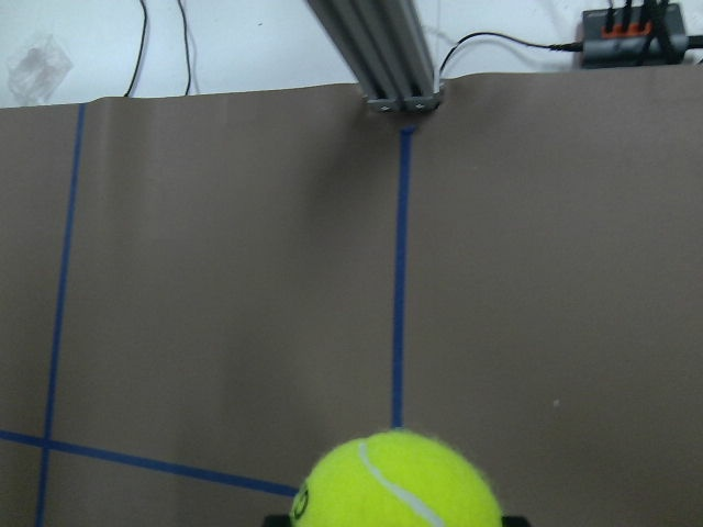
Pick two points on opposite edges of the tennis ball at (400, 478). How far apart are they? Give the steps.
True size ≈ 5.1 cm
Endpoints: (307, 478), (482, 478)
Size in the image = 482 - 307 = 175 px
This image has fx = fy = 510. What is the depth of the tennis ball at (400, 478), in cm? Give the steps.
Depth = focal length * true size / size in the image = 510 * 5.1 / 175 = 14.9 cm
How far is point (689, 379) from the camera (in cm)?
39.5
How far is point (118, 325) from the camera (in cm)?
57.5
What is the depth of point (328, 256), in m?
0.500
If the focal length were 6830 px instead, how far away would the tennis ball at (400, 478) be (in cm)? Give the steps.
Depth = focal length * true size / size in the image = 6830 * 5.1 / 175 = 199.0 cm
